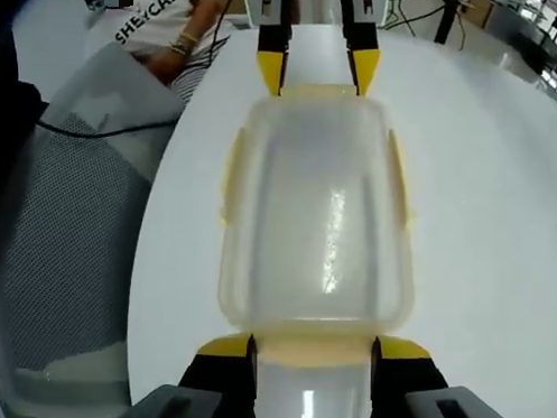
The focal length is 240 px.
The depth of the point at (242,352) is nine centimetres.
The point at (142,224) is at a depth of twenty-five centimetres.
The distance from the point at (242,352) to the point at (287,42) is twenty centimetres.
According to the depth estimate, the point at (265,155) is twenty-one centimetres from the camera.
